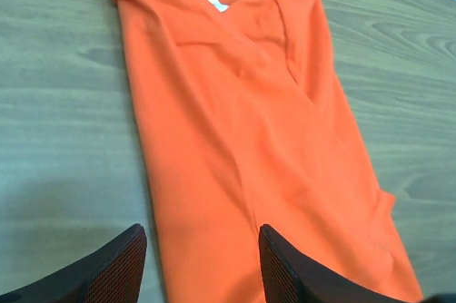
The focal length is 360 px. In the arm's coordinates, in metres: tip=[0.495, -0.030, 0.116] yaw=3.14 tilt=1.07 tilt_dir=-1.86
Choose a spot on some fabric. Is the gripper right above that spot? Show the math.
Fabric: at (252, 141)
Going straight down, the gripper lands at: (138, 228)
Gap right in the picture ≈ 0.084 m
Gap up in the picture ≈ 0.066 m
Picture right, in the arm's axes = (cos(yaw), sin(yaw)) = (cos(3.14), sin(3.14)) = (-1.000, 0.002)
Picture up, in the arm's axes = (-sin(yaw), cos(yaw)) = (-0.002, -1.000)
Move = gap right · picture right + gap up · picture up = 0.084 · (-1.000, 0.002) + 0.066 · (-0.002, -1.000) = (-0.084, -0.066) m
Goal = tip + move = (0.495, -0.030) + (-0.084, -0.066) = (0.411, -0.096) m
Distance to move = √((-0.084)² + (-0.066)²) = 0.107 m
Lined up (within 0.02 m)? 0.107 ≥ 0.02, so no
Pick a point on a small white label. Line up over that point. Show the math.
Small white label: at (222, 7)
Going straight down, the gripper lands at: (138, 228)
Gap right in the picture ≈ 0.057 m
Gap up in the picture ≈ 0.166 m
Picture right, in the arm's axes = (cos(yaw), sin(yaw)) = (cos(3.14), sin(3.14)) = (-1.000, 0.002)
Picture up, in the arm's axes = (-sin(yaw), cos(yaw)) = (-0.002, -1.000)
Move = gap right · picture right + gap up · picture up = 0.057 · (-1.000, 0.002) + 0.166 · (-0.002, -1.000) = (-0.057, -0.166) m
Goal = tip + move = (0.495, -0.030) + (-0.057, -0.166) = (0.438, -0.196) m
Distance to move = √((-0.057)² + (-0.166)²) = 0.176 m
Lined up to begin with (within 0.02 m)? 0.176 ≥ 0.02, so no
